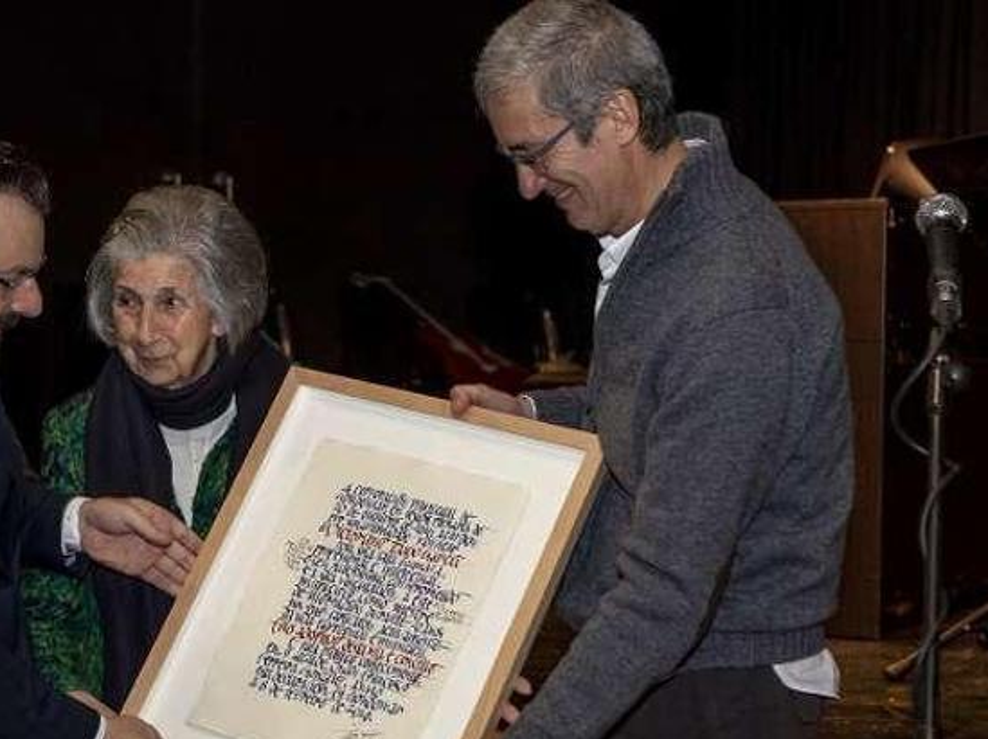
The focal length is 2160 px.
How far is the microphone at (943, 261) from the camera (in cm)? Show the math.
Edge pixels: (937, 193), (958, 324)
Actual size parallel to the image plane: about 14.6 cm
Size in the image = sqrt((958 - 937)^2 + (324 - 193)^2) = 133 px
Depth = focal length * actual size / size in the image = 2160 * 14.6 / 133 = 237.1 cm
